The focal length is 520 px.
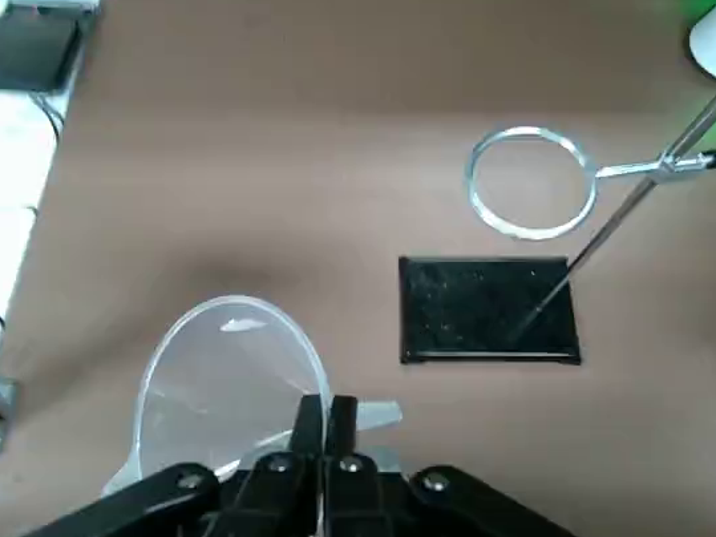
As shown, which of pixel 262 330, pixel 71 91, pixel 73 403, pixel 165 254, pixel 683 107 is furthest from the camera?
pixel 71 91

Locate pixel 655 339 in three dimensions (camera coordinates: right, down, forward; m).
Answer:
(0.351, 0.084, 0.606)

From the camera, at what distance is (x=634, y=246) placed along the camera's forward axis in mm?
650

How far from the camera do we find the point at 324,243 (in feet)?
2.19

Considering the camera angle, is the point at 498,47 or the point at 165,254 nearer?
the point at 165,254

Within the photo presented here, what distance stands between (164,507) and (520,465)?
540mm

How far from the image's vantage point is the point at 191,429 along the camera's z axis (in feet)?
0.72

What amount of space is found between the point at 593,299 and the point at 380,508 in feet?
1.98

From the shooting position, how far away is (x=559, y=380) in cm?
59.4

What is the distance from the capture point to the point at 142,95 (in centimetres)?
77.1

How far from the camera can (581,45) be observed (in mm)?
771

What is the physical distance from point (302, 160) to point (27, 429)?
47.2cm

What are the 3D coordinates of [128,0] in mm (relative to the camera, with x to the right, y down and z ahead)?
(-384, -448, 844)

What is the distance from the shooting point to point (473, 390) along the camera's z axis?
23.38 inches

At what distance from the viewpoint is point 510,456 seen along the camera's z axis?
56.7 cm

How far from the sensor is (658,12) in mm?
788

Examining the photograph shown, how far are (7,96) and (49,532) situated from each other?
0.90 meters

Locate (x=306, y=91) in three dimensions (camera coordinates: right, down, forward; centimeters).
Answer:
(-7.7, -26.4, 76.0)

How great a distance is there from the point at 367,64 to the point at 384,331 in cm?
41.4

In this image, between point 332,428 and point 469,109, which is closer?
point 332,428

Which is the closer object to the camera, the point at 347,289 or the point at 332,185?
the point at 347,289

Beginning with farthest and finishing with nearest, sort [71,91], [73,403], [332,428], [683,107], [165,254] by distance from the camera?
[71,91]
[683,107]
[165,254]
[73,403]
[332,428]

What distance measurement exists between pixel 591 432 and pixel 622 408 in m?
0.05
